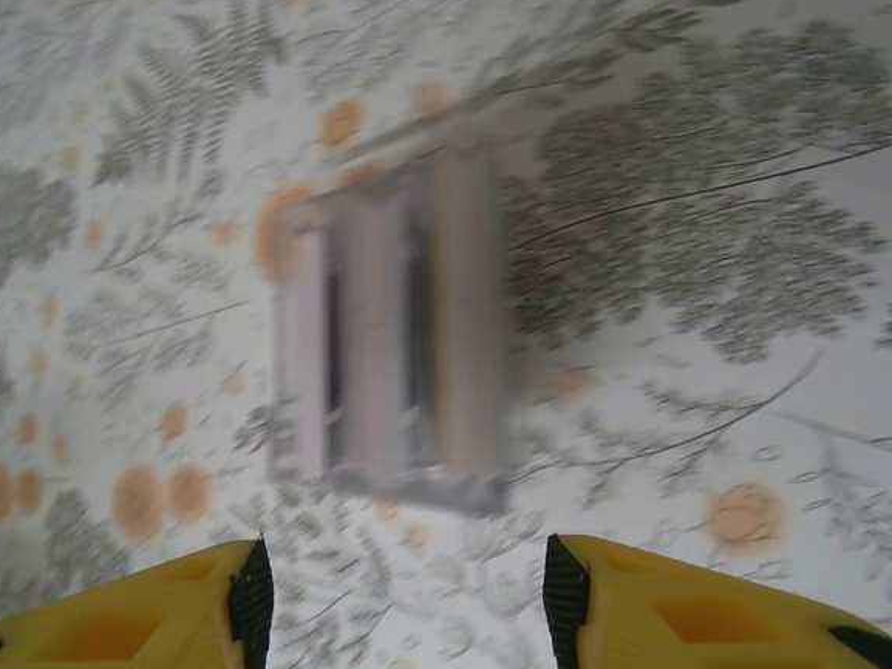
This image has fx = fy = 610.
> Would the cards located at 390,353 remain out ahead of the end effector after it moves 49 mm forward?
Yes
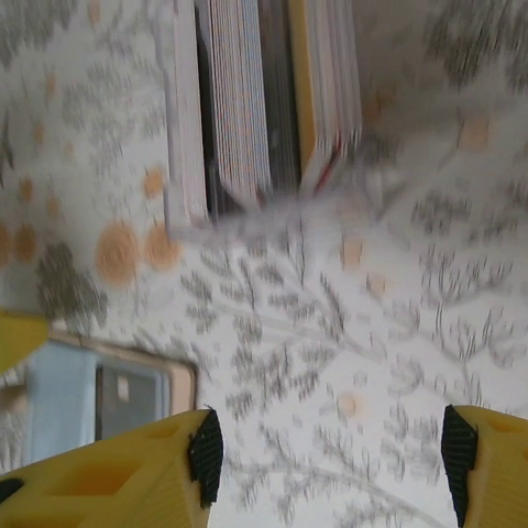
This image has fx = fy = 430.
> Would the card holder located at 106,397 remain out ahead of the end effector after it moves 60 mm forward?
Yes
